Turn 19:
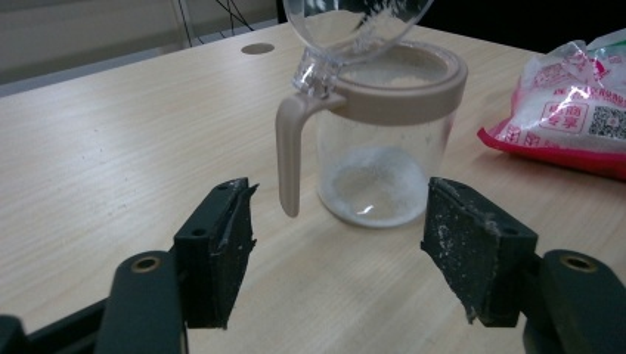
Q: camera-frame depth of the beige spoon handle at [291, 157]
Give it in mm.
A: 152 mm
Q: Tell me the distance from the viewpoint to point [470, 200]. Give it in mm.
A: 83 mm
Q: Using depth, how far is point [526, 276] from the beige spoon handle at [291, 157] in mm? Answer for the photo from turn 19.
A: 105 mm
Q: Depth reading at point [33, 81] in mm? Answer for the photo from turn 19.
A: 1202 mm
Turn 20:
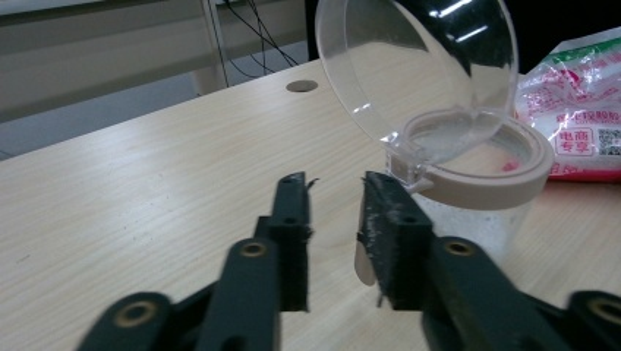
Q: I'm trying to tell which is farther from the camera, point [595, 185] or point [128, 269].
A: point [595, 185]
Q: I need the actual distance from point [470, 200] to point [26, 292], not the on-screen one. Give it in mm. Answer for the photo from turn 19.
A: 219 mm
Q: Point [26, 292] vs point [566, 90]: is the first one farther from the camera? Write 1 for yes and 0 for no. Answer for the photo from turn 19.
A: 0
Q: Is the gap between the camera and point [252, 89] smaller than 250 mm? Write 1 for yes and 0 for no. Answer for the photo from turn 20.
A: 0
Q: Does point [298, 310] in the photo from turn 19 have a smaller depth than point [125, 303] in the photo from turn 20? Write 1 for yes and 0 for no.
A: 0
